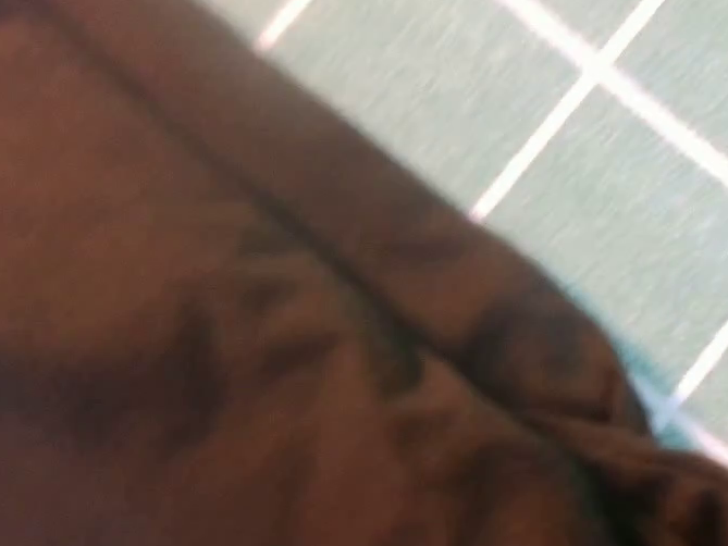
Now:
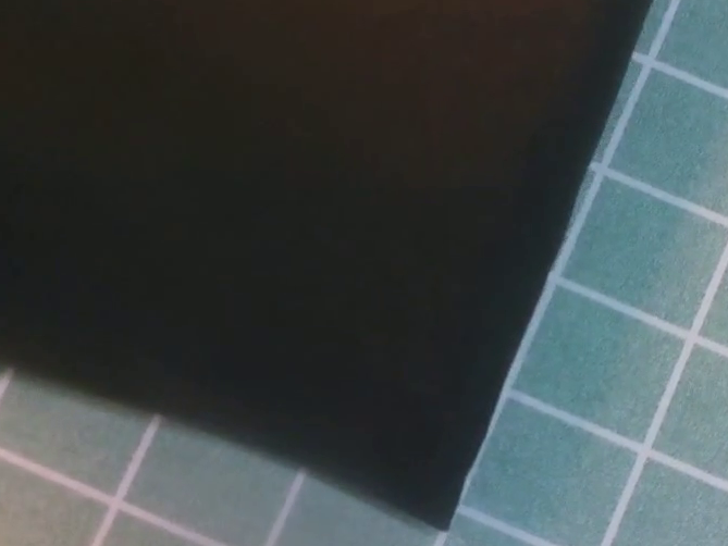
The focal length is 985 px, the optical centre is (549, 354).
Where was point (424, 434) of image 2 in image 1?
out of view
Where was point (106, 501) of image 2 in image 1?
out of view
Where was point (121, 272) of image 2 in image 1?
out of view
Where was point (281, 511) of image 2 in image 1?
out of view
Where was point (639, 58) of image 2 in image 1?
out of view
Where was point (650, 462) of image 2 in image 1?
out of view
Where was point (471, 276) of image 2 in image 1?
out of view
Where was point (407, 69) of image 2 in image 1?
out of view
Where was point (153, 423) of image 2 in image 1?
out of view
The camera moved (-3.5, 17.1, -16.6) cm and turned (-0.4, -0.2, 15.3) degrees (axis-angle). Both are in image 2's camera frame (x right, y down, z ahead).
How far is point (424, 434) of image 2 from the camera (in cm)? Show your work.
Match in image 1: out of view, so can't triangulate
Depth: about 30.4 cm
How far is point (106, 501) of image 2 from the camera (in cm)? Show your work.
Match in image 1: out of view, so can't triangulate
Depth: about 30.2 cm
